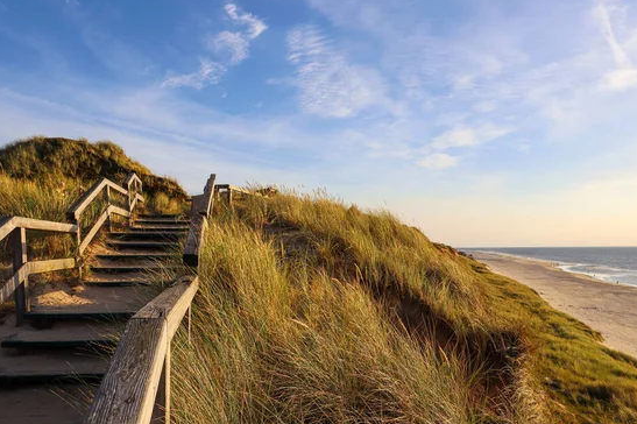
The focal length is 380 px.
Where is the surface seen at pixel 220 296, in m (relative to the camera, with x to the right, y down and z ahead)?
(-1.04, 0.90, 4.10)

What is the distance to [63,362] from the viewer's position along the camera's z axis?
4.18 m

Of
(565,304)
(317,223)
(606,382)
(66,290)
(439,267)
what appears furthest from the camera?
(565,304)

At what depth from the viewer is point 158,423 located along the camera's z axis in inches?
89.6

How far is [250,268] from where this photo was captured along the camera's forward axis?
15.8 ft

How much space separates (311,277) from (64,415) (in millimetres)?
3201

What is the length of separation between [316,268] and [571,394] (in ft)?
11.9

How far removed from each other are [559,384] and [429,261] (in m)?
3.02

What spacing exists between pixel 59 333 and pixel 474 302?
5.67m

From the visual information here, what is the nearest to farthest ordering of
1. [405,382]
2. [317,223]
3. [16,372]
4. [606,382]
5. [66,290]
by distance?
[405,382], [16,372], [606,382], [66,290], [317,223]

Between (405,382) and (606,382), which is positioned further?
(606,382)

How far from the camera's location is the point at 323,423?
2.84 m

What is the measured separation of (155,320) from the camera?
1.88 m

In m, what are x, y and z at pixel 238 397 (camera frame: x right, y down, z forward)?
(-0.57, 1.33, 2.76)

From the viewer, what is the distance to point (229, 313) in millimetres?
3979

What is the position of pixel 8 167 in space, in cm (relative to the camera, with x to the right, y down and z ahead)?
(-1003, -144, 1264)

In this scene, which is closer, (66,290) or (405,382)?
(405,382)

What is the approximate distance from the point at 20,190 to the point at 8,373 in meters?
6.34

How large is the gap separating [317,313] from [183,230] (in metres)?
6.24

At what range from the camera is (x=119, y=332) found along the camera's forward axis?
4.29 m

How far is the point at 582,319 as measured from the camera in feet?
49.0

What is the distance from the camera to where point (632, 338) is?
12560 millimetres

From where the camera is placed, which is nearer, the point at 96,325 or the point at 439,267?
the point at 96,325
